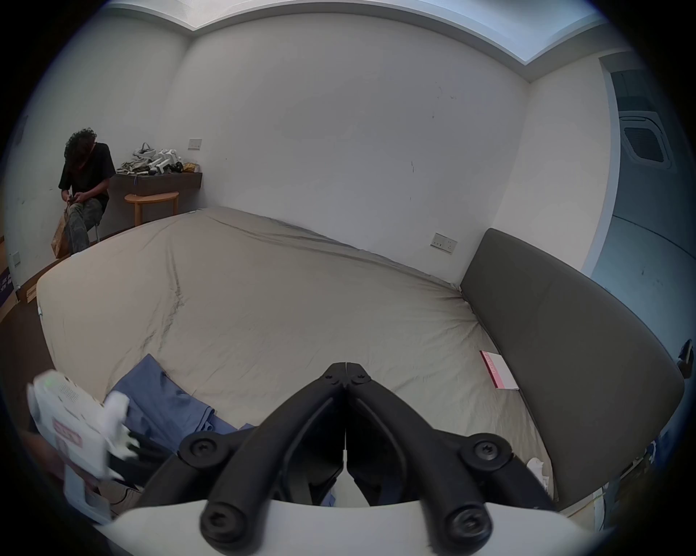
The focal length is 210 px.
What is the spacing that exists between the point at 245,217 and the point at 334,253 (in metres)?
0.721

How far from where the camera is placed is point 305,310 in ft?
2.195

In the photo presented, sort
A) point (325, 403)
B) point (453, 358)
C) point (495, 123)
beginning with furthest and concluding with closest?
point (495, 123), point (453, 358), point (325, 403)

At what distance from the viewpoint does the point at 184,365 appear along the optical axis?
0.339 meters

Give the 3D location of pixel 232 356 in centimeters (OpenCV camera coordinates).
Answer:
(-27.8, 18.8, 41.9)

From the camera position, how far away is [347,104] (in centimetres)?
102.2

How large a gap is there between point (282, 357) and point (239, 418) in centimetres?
19.6

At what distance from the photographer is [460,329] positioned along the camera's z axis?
856 millimetres

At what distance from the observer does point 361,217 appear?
1.333 meters

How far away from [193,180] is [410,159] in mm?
1683

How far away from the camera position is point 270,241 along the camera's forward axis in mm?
1074

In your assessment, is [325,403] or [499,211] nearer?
[325,403]

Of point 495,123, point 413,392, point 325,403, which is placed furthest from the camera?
point 495,123

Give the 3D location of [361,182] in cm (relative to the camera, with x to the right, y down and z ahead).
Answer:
(8.9, -61.9, 123.8)

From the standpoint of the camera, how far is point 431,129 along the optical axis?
1.021 meters

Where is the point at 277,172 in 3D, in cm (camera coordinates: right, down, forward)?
(-50.0, -75.0, 127.0)

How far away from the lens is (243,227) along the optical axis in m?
1.134

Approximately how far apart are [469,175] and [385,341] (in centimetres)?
121.0

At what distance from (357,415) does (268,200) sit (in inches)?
60.90

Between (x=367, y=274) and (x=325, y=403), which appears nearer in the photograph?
(x=325, y=403)

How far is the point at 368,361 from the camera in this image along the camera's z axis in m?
0.552

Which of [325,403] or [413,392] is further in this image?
[413,392]

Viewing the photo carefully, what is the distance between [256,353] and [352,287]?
1.750ft
